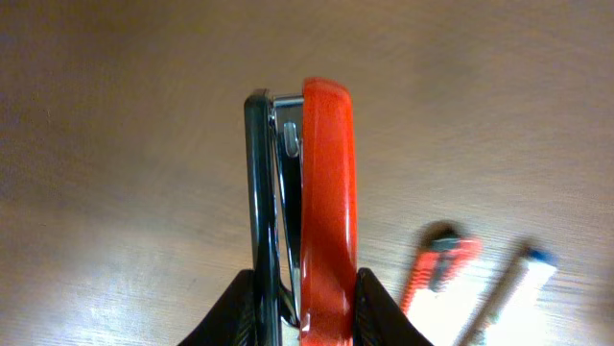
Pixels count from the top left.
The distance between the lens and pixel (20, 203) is 8.7 in.
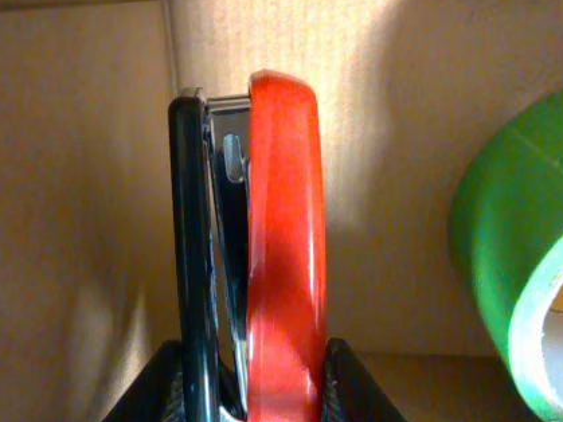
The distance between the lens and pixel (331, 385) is 2.9 in.
